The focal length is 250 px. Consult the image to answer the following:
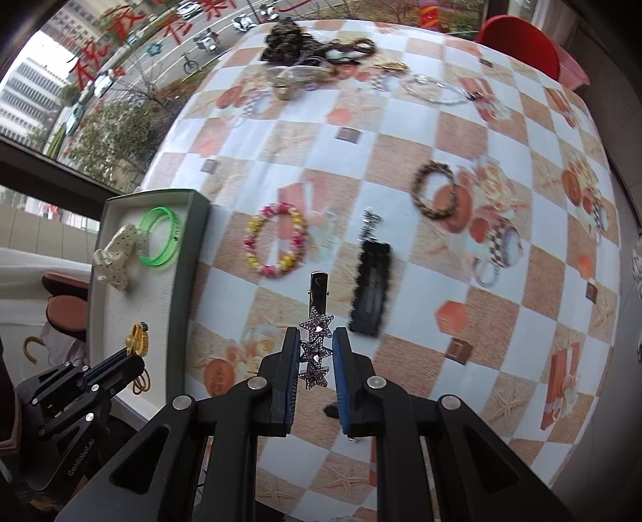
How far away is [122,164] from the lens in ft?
8.085

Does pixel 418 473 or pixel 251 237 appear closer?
pixel 418 473

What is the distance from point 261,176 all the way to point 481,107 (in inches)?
11.87

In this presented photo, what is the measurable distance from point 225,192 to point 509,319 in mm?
337

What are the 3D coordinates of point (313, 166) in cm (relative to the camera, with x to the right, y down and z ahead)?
(-0.1, -11.6, 24.7)

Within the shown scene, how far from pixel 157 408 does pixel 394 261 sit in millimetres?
354

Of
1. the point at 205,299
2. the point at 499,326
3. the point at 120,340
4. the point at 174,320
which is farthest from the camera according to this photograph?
the point at 120,340

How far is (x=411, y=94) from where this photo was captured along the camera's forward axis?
23.3 centimetres

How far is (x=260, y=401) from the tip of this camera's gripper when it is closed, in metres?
0.062

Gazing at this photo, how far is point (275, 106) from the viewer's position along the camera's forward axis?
0.899 feet

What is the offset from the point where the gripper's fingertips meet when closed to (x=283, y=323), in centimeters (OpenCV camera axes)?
(-3.1, 1.0, 10.3)

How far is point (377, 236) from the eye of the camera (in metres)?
0.222

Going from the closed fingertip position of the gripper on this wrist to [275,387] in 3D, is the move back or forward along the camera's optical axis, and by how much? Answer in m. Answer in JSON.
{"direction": "back", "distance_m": 0.055}

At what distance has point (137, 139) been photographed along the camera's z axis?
236.3cm

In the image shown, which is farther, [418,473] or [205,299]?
[205,299]

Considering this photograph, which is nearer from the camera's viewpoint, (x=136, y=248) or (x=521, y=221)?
(x=521, y=221)

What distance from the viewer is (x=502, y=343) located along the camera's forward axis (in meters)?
0.179

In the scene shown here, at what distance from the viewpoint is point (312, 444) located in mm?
207

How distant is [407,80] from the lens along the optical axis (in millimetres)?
237

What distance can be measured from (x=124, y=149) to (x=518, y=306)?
13.528ft

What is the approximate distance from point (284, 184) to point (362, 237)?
4.02 inches

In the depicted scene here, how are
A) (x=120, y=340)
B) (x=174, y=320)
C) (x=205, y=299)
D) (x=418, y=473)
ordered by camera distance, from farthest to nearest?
(x=120, y=340)
(x=205, y=299)
(x=174, y=320)
(x=418, y=473)

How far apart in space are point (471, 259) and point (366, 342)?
0.414ft

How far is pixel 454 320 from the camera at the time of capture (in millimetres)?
195

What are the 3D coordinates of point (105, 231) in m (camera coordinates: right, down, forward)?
(-0.337, -0.068, 0.287)

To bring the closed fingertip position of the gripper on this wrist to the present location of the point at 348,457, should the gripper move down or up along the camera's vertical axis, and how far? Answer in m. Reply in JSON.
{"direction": "down", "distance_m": 0.148}

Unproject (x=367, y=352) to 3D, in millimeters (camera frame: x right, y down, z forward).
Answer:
(47, 70, 210)
